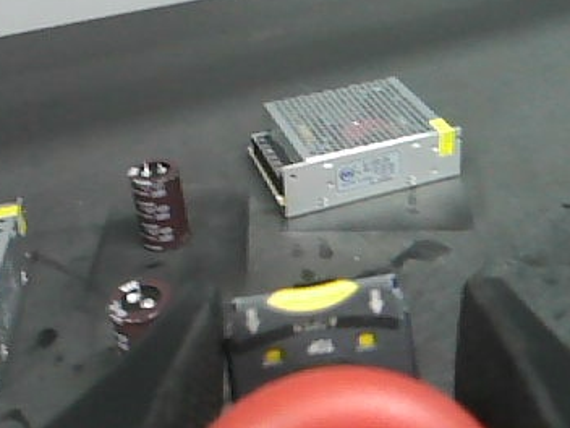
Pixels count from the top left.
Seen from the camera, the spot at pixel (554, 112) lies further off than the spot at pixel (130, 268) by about 12.1cm.
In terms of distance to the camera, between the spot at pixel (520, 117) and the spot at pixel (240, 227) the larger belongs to the spot at pixel (520, 117).
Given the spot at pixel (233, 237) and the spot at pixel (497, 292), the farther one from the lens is the spot at pixel (233, 237).
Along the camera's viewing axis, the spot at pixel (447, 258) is 48.5cm out.
